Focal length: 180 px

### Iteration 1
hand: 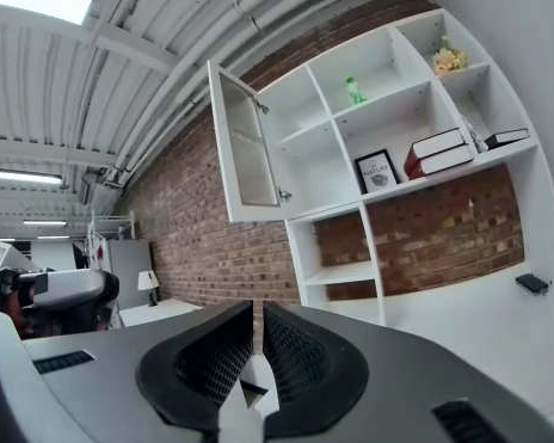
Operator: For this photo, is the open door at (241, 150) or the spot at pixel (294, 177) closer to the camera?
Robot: The open door at (241, 150).
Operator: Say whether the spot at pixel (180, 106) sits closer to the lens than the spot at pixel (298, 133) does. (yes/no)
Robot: No.
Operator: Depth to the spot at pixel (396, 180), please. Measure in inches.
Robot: 26.5 inches.
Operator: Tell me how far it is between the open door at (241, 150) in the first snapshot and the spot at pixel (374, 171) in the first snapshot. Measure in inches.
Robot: 22.4 inches.

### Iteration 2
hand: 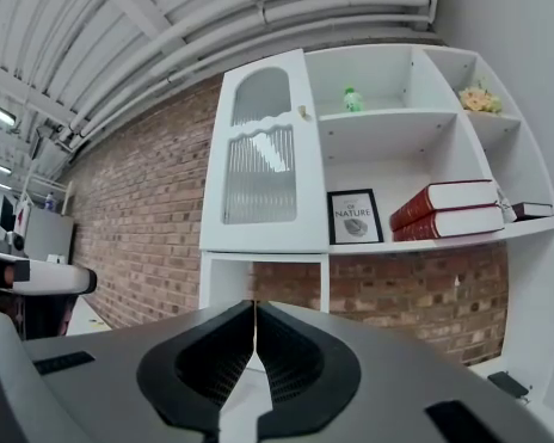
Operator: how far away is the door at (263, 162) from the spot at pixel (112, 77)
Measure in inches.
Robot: 65.0 inches.
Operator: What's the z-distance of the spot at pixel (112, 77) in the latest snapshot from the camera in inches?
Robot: 32.7 inches.
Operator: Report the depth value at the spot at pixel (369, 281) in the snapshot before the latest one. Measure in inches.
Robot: 31.7 inches.
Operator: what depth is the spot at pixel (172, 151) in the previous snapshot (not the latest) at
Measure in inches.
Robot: 69.2 inches.
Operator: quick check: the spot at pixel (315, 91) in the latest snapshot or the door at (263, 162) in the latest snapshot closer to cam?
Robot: The door at (263, 162) in the latest snapshot.
